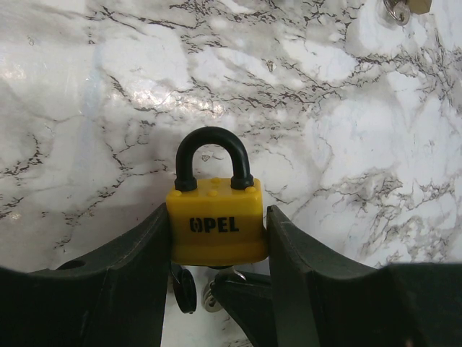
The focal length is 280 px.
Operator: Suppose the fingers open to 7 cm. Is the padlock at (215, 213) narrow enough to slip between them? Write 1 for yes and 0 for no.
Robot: 1
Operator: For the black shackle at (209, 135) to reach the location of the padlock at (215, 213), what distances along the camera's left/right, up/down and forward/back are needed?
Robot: right by 0.2 cm / down by 3.4 cm / forward by 0.1 cm
